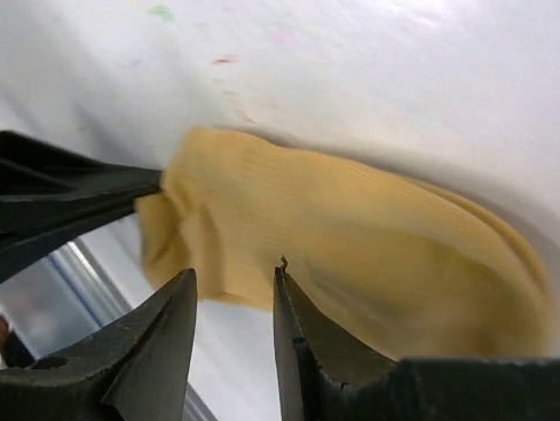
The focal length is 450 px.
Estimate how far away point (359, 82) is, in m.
0.12
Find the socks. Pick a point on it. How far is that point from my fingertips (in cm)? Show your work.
Where the fingertips would meet: pixel (233, 281), depth ~ 14.9 cm
Socks: pixel (355, 250), depth ~ 13.6 cm
Forward = object depth - fingertip depth = 13.6 - 14.9 = -1.3 cm
Right of the fingertips ~ 3.7 cm
Down from the fingertips ~ -1.1 cm
Total distance = sqrt(forward**2 + right**2 + down**2) = sqrt((-1.3)**2 + 3.7**2 + (-1.1)**2) = 4.1 cm
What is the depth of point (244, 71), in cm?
14.5
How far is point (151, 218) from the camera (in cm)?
19.0
